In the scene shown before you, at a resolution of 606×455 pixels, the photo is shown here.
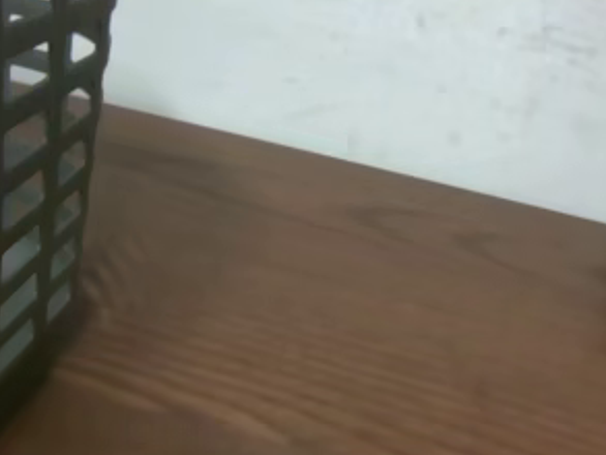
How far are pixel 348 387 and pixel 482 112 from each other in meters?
0.321

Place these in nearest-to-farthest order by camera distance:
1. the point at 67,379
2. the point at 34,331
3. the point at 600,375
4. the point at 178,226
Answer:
the point at 34,331
the point at 67,379
the point at 600,375
the point at 178,226

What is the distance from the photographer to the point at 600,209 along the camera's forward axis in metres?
0.593

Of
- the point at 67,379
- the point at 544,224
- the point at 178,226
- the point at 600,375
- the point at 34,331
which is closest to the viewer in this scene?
the point at 34,331

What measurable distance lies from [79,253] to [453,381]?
8.28 inches

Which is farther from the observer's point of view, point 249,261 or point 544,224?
point 544,224

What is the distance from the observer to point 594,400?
37.5cm

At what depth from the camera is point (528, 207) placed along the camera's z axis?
59.9cm

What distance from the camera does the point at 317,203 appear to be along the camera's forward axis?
53.3 centimetres

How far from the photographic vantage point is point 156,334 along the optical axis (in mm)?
369

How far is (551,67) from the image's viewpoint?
0.551 m

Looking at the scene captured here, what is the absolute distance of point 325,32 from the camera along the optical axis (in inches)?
22.96

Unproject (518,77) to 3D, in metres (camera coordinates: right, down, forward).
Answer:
(0.182, -0.126, 0.561)

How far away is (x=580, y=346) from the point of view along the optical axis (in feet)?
1.377

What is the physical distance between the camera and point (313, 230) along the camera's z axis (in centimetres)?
49.5

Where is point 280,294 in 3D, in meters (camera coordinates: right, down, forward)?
(-0.013, 0.042, 0.419)

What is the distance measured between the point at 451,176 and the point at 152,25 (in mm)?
299

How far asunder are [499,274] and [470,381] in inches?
5.21

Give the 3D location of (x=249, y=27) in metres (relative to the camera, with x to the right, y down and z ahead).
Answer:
(-0.045, -0.172, 0.596)

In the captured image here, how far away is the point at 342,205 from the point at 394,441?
0.245m

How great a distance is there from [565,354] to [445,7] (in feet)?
0.984

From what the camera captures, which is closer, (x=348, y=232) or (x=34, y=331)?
(x=34, y=331)

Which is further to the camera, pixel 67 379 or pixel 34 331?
pixel 67 379
